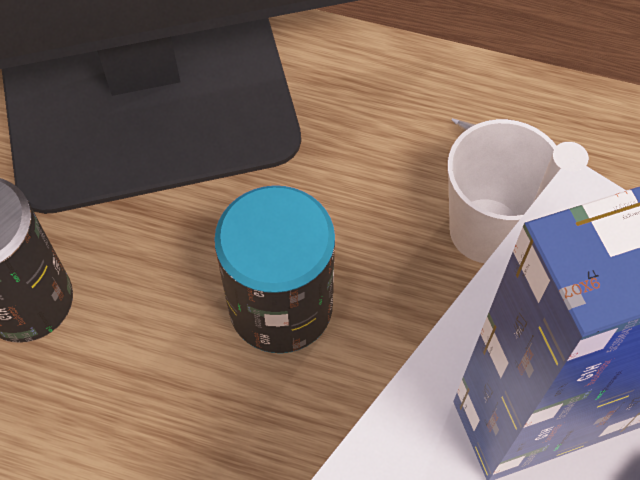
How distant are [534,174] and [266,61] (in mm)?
239

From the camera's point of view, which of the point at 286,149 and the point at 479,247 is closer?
the point at 479,247

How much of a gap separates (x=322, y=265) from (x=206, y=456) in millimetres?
158

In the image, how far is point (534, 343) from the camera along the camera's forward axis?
0.30m

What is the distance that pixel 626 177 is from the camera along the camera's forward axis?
0.73 metres

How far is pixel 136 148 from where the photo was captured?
2.396ft

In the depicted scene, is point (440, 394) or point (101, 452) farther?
point (101, 452)

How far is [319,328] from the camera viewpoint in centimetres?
65.2

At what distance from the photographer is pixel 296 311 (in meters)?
0.60

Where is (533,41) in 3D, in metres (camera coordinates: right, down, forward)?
(0.396, -0.368, 1.770)

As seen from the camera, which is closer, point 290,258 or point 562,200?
point 562,200

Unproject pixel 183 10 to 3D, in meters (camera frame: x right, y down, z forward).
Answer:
(-0.097, -0.162, 0.675)

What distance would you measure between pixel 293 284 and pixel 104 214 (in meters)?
0.21

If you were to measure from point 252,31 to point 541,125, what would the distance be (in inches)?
9.68

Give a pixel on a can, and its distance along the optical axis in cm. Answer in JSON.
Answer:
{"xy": [277, 267], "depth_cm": 57.2}

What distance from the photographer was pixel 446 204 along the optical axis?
0.72 m

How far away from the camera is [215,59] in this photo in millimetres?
770

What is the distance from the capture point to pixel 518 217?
61.5 cm
